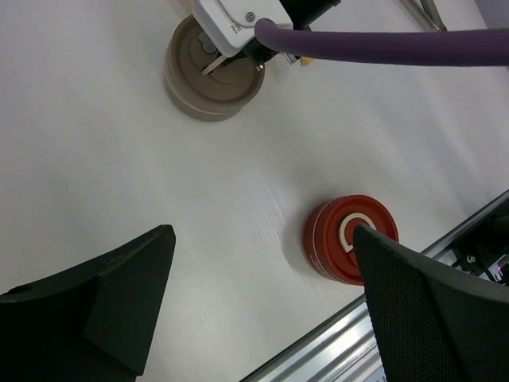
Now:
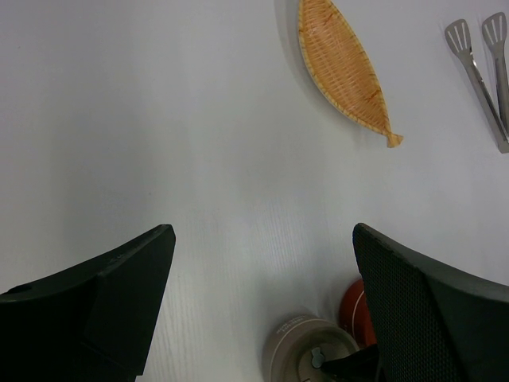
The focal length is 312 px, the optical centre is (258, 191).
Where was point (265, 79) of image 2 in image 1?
[156, 36]
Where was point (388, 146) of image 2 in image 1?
[302, 64]
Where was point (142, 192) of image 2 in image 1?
[58, 186]
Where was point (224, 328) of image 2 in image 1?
[188, 295]
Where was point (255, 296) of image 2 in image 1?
[211, 255]
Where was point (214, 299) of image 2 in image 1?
hidden
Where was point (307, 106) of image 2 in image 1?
hidden
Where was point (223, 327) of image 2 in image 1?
[186, 294]
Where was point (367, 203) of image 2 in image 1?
[303, 131]
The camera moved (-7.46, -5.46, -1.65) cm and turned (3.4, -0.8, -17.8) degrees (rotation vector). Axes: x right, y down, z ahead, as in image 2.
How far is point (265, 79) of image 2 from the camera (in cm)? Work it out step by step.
In image 1: (156, 36)
Lens distortion: small
With the camera's turn undone = (156, 36) rotated by (-3.4, 0.8, 17.8) degrees = (211, 37)
Parallax in x = 211 - 265 = -54 px
Pixels from centre = 211 - 258 = -47 px
Depth = (focal length × move right - pixels from centre × move ahead) / parallax = (312 × (-7.46) - (-47) × (-1.65)) / (-54) = (-2327.52 - 77.55) / (-54) = -2405.07 / (-54) = 44.5 cm
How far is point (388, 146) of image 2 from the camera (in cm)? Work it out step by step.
In image 1: (302, 64)
Lens distortion: small
With the camera's turn undone = (302, 64) rotated by (-3.4, 0.8, 17.8) degrees = (339, 104)
Parallax in x = 339 - 388 = -49 px
Pixels from centre = 339 - 258 = 81 px
Depth = (focal length × move right - pixels from centre × move ahead) / parallax = (312 × (-7.46) - 81 × (-1.65)) / (-49) = (-2327.52 - (-133.65)) / (-49) = -2193.87 / (-49) = 44.8 cm
